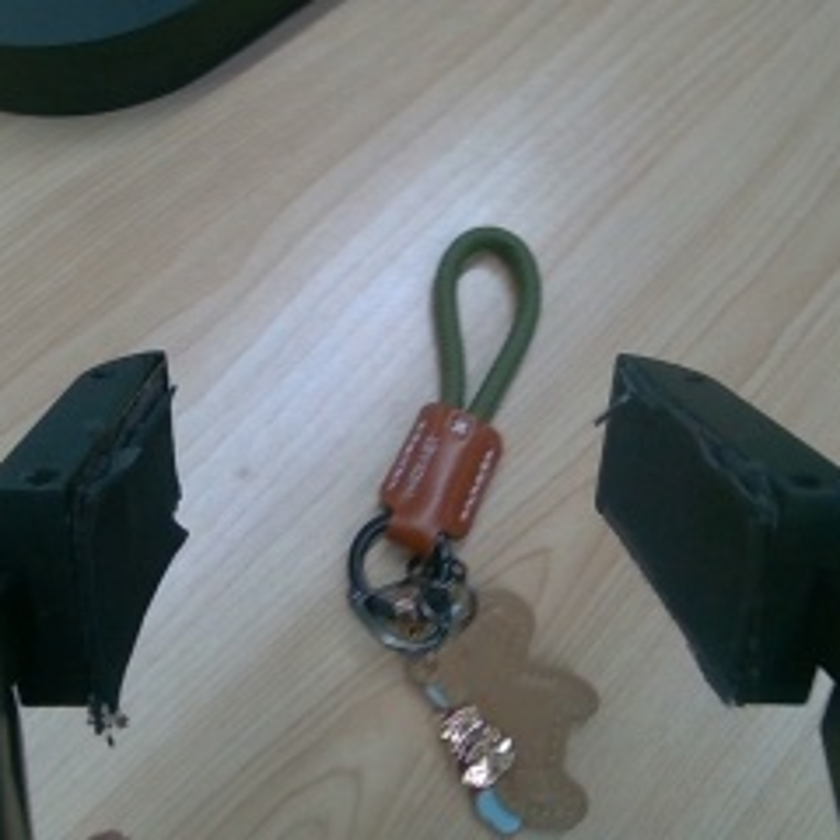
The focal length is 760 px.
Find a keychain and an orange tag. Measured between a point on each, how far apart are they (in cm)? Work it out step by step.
Keychain: at (509, 705), depth ≈ 19.5 cm
Orange tag: at (432, 491), depth ≈ 20.3 cm
Difference across the image ≈ 5.7 cm
Depth difference = 20.3 − 19.5 = 0.8 cm
Total distance = √(difference across the image² + depth difference²) = √(5.7² + 0.8²) = 5.8 cm
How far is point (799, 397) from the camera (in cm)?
23.1
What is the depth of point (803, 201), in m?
0.25
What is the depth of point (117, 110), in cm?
25.0
